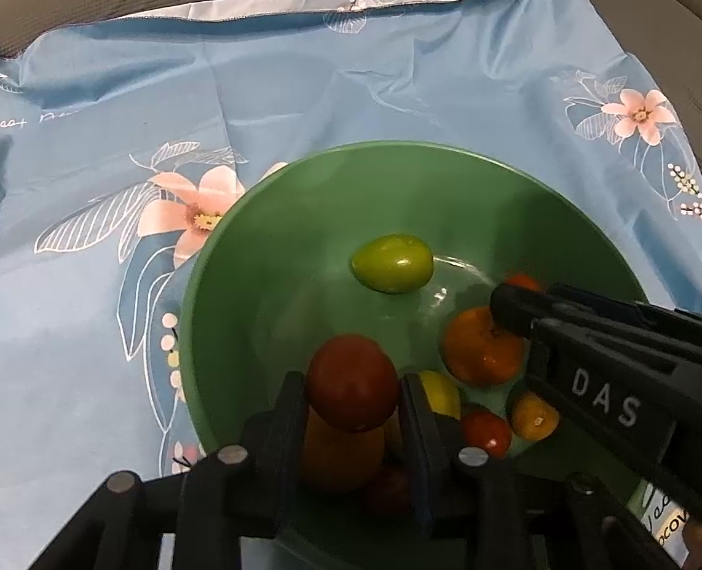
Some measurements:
Q: Farther one, the large orange fruit at (484, 345) or the dark red tomato at (351, 382)? Tell me briefly.
A: The farther one is the large orange fruit.
Q: Is the point at (395, 276) at less than 400 millimetres from the camera?
A: yes
Q: does the camera sit more than 40 millimetres from the point at (470, 501)
A: yes
